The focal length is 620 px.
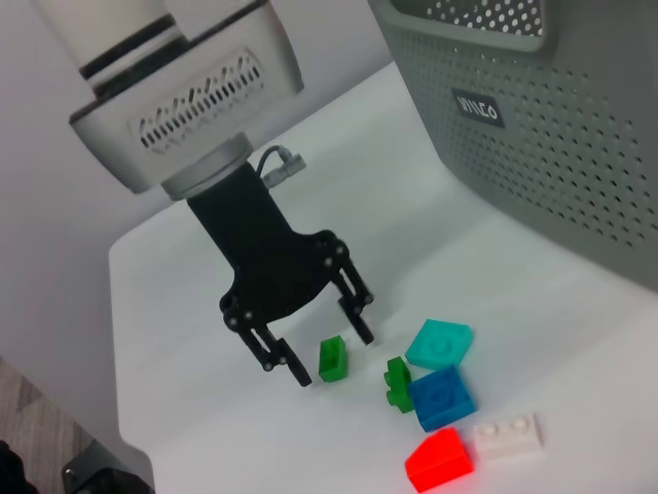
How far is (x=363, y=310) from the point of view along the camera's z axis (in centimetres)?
46.7

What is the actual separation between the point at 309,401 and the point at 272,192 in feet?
1.083

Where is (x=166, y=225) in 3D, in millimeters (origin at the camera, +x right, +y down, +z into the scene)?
(-209, -30, 773)

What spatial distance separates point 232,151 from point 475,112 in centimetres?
16.9

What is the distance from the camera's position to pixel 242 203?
0.340 meters

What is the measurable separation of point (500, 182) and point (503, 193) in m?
0.011

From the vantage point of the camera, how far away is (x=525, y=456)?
12.47 inches

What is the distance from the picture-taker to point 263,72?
0.281 metres

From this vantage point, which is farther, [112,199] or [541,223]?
[112,199]

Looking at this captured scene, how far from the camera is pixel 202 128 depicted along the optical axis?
284 millimetres

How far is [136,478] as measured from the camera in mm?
1533

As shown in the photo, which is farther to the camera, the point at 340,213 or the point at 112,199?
the point at 112,199

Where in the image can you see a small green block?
(332, 357)

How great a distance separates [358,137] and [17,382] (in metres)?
2.146

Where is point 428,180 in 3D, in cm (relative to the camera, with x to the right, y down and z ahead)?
(8.4, -6.3, 56.2)

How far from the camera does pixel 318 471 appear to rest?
14.66 inches

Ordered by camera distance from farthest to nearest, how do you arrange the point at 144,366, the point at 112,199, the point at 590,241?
the point at 112,199, the point at 144,366, the point at 590,241

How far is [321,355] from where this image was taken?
1.411 feet
